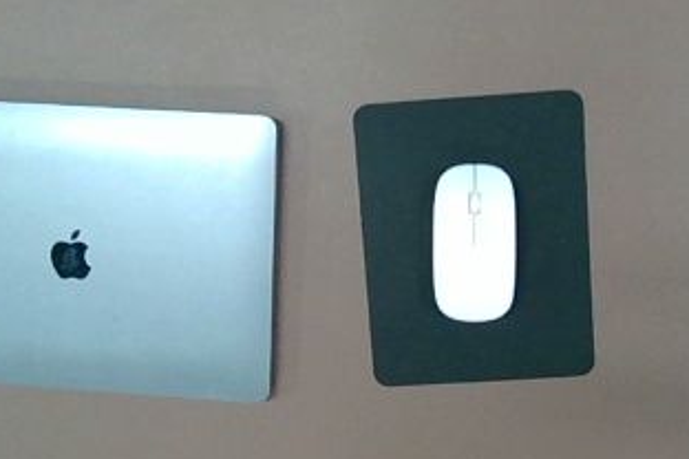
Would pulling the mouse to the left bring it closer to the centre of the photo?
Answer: Yes.
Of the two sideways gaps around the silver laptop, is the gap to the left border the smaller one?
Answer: Yes.
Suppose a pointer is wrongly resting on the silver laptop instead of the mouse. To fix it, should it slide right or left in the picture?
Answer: Right.
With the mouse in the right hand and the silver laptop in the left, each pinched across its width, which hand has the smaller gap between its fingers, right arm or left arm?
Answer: Right arm.
